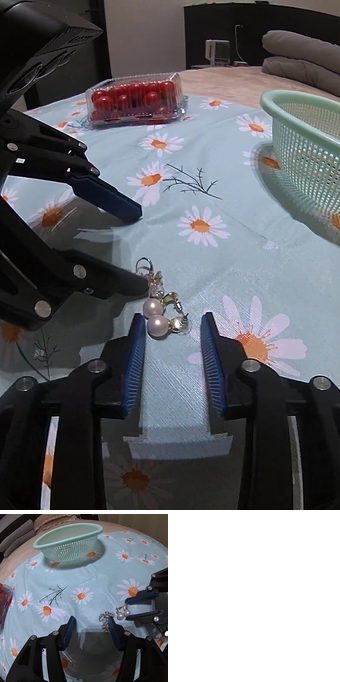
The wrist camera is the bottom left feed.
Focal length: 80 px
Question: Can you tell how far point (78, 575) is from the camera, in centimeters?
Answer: Its depth is about 17.1 centimeters.

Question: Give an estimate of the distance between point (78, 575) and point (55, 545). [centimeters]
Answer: Looks like 8.4 centimeters.

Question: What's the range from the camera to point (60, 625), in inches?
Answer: I'd say 4.8 inches.

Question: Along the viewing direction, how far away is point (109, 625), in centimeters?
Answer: Its depth is about 10.6 centimeters.

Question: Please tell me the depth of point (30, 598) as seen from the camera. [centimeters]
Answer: Looks like 15.7 centimeters.

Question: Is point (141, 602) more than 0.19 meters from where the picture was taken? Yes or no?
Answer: no

